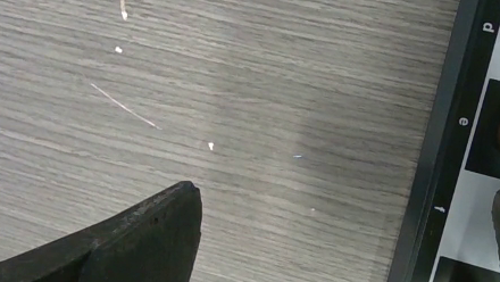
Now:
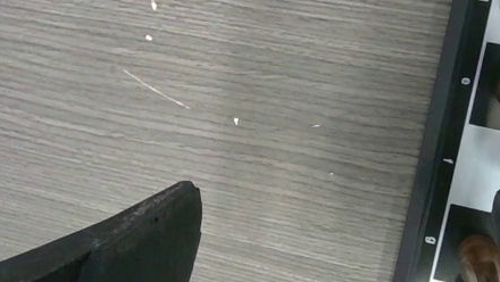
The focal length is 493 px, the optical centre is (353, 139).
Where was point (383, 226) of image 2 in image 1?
[367, 269]
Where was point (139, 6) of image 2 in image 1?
[108, 14]
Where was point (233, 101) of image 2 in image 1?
[208, 124]
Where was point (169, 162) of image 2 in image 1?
[139, 185]
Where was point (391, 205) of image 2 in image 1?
[376, 247]
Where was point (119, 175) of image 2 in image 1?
[86, 197]
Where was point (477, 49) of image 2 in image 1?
[479, 86]
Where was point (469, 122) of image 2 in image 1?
[466, 168]
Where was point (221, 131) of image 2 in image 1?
[194, 156]
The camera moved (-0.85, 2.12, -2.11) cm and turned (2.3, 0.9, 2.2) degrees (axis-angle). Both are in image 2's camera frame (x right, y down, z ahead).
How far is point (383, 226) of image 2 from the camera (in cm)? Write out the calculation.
Same point in image 1: (367, 269)
Lens distortion: small
Without the rotation = (367, 269) rotated by (-2.3, -0.9, -2.2) degrees = (365, 290)
Parallax in y = 290 − 226 = 64 px
Pixels from centre = 290 − 139 = 151 px
Depth = (focal length × move down − pixels from centre × move ahead) / parallax = (493 × 2.12 − 151 × (-2.11)) / 64 = (1045.16 − (-318.61)) / 64 = 1363.77 / 64 = 21.3 cm
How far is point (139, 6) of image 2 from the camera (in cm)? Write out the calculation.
Same point in image 1: (108, 14)
Lens distortion: small
Without the rotation = (108, 14) rotated by (-2.3, -0.9, -2.2) degrees = (96, 44)
Parallax in x = 96 − 139 = -43 px
Pixels from centre = 96 − 353 = -257 px
Depth = (focal length × move right − pixels from centre × move ahead) / parallax = (493 × (-0.85) − (-257) × (-2.11)) / (-43) = (-419.05 − 542.27) / (-43) = -961.32 / (-43) = 22.4 cm
